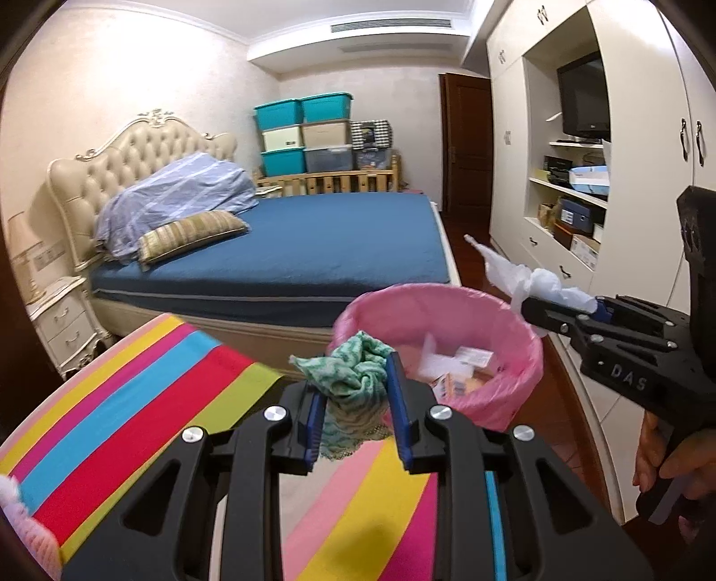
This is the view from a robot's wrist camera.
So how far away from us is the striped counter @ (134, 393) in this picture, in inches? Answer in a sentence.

From where the picture was taken, the striped counter @ (134, 393) is about 9 inches away.

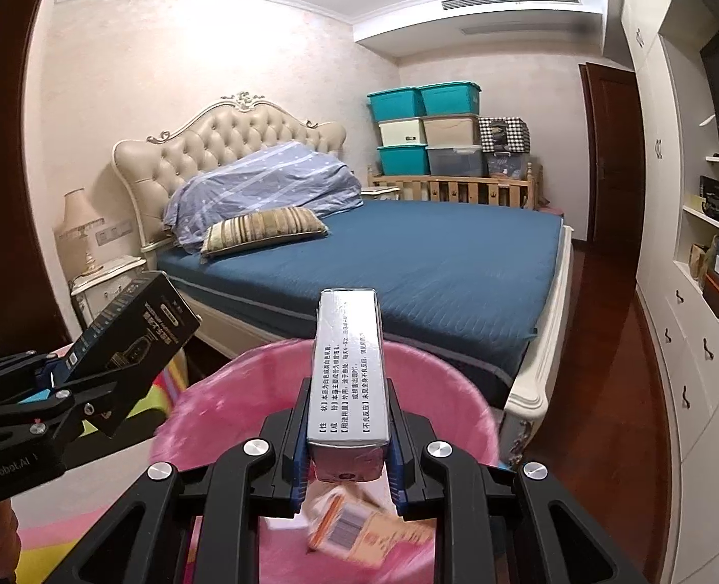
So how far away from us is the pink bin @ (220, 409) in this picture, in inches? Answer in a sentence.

From where the picture was taken, the pink bin @ (220, 409) is about 9 inches away.

